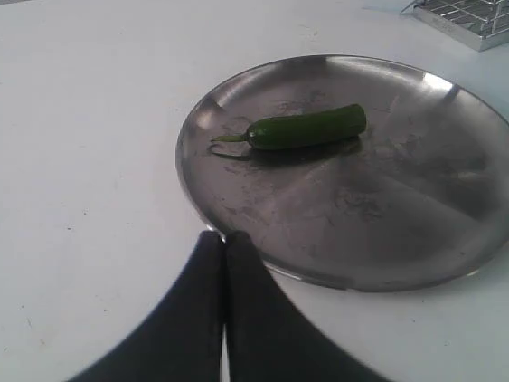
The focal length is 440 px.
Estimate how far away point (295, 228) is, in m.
0.302
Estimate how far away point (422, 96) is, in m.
0.400
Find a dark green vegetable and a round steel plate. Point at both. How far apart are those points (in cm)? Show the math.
Dark green vegetable: pixel (306, 127), depth ~ 35.9 cm
Round steel plate: pixel (400, 218), depth ~ 30.4 cm
Offset across the image ~ 8.3 cm
Depth offset = 35.9 - 30.4 = 5.5 cm
Distance = sqrt(offset across the image**2 + depth offset**2) = sqrt(8.3**2 + 5.5**2) = 10.0 cm
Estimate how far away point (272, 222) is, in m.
0.308
